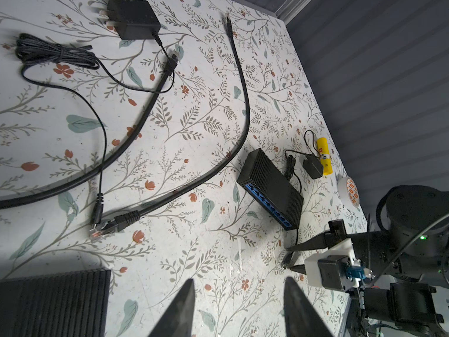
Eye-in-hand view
Input: To back away from the ribbed black box seen at (33, 304), should the gripper move toward the right or left side of the image?
Output: right
Input: Scanning the photo from its left edge to its right, does the centre come before or after the ribbed black box seen at (33, 304)?
Output: after
